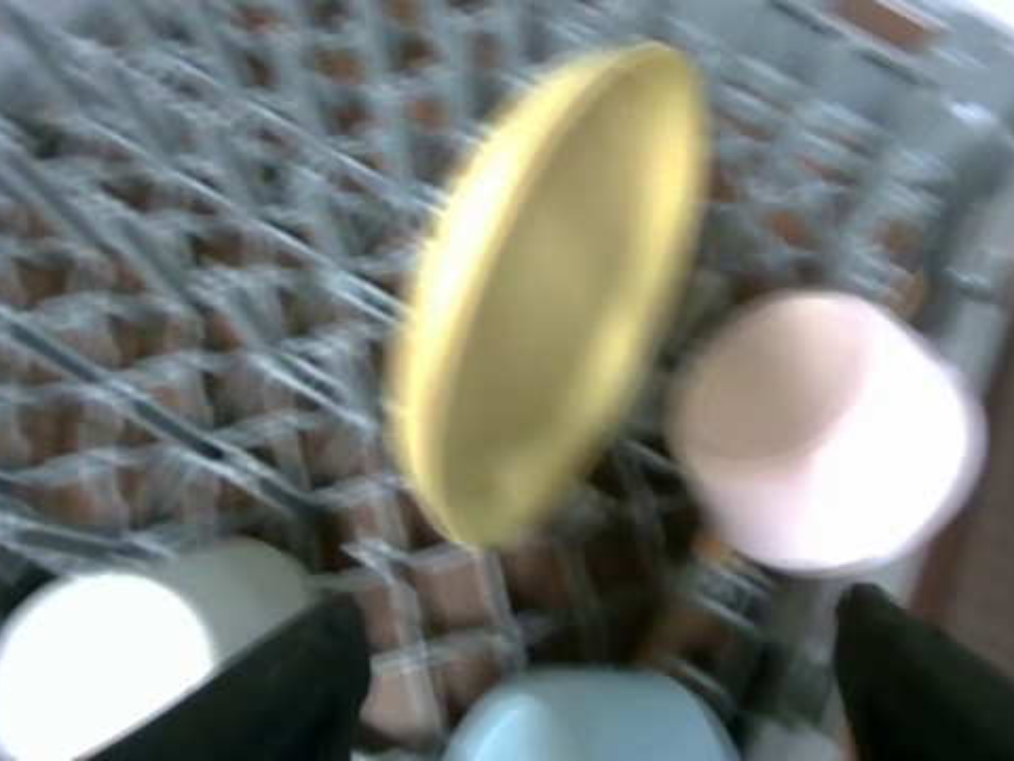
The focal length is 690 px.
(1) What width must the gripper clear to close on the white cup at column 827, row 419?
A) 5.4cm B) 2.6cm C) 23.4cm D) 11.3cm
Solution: D
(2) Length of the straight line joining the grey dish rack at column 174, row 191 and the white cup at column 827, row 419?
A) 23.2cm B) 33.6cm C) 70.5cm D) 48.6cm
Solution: B
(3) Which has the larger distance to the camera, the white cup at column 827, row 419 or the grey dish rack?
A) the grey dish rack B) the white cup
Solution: A
